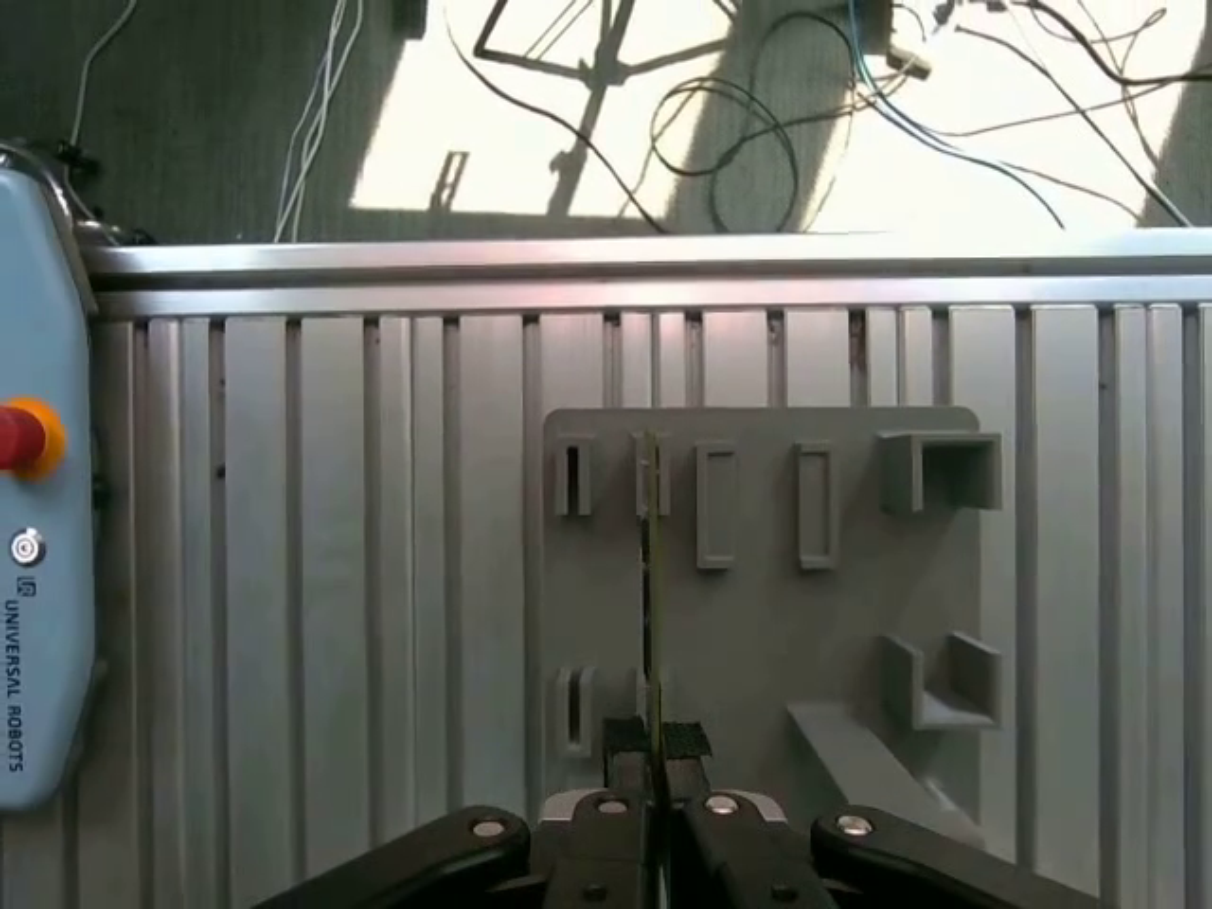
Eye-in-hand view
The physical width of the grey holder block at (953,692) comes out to 5.0 cm.
